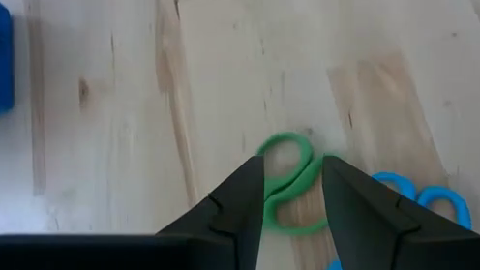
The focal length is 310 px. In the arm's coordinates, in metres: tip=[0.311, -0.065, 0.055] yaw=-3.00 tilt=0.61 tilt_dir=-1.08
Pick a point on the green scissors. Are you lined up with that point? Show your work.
Green scissors: pixel (284, 188)
Where the gripper would land if lowered vertically: (313, 173)
Error right in the image ≈ -0.016 m
Error up in the image ≈ -0.008 m
Image right, in the arm's axes = (cos(yaw), sin(yaw)) = (cos(-3.00), sin(-3.00)) = (-0.990, -0.141)
Image up, in the arm's axes = (-sin(yaw), cos(yaw)) = (0.141, -0.990)
Move = error right · image right + error up · image up = -0.016 · (-0.990, -0.141) + (-0.008) · (0.141, -0.990) = (0.015, 0.010) m
New position = tip + move = (0.311, -0.065) + (0.015, 0.010) = (0.326, -0.055) m
Distance to move = √(0.015² + 0.010²) = 0.018 m
Lined up (within 0.02 m)? 0.018 < 0.02, so yes
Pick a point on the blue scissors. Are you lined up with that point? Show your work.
Blue scissors: pixel (434, 193)
Where the gripper would land if lowered vertically: (313, 173)
Error right in the image ≈ 0.060 m
Error up in the image ≈ -0.011 m
Image right, in the arm's axes = (cos(yaw), sin(yaw)) = (cos(-3.00), sin(-3.00)) = (-0.990, -0.141)
Image up, in the arm's axes = (-sin(yaw), cos(yaw)) = (0.141, -0.990)
Move = error right · image right + error up · image up = 0.060 · (-0.990, -0.141) + (-0.011) · (0.141, -0.990) = (-0.061, 0.002) m
New position = tip + move = (0.311, -0.065) + (-0.061, 0.002) = (0.250, -0.063) m
Distance to move = √((-0.061)² + 0.002²) = 0.061 m
Lined up (within 0.02 m)? 0.061 ≥ 0.02, so no
